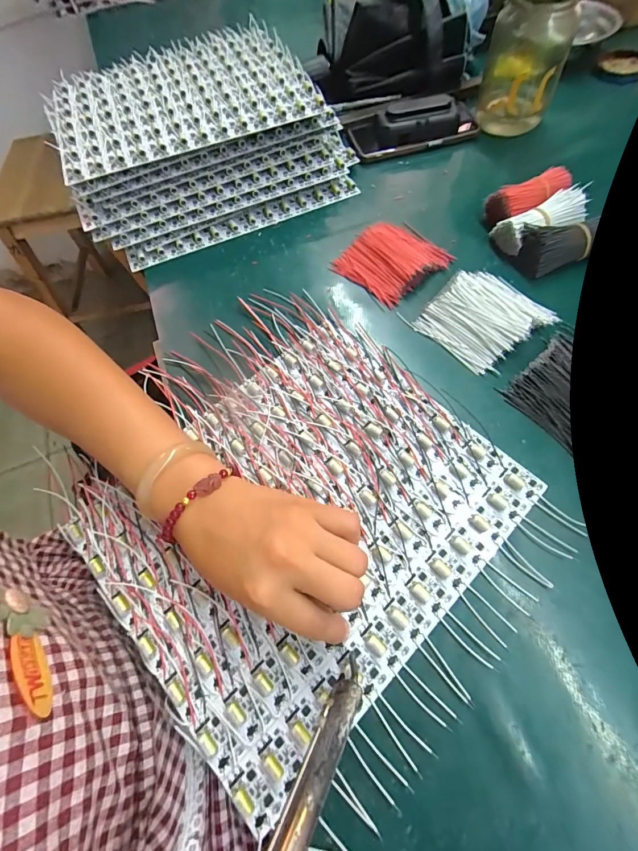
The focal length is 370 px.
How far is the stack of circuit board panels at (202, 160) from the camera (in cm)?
46.8
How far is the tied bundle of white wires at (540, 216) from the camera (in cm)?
38.2
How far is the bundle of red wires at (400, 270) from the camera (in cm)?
39.4
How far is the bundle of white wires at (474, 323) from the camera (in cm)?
34.9
